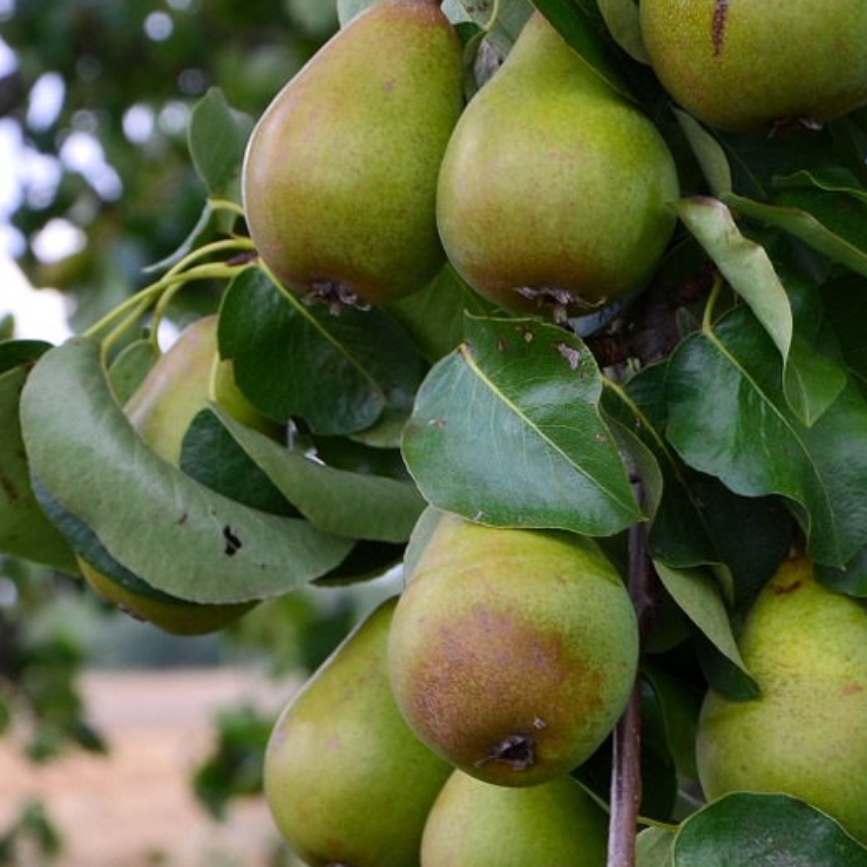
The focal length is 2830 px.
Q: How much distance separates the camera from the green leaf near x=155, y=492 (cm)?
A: About 68.6 centimeters from the camera.
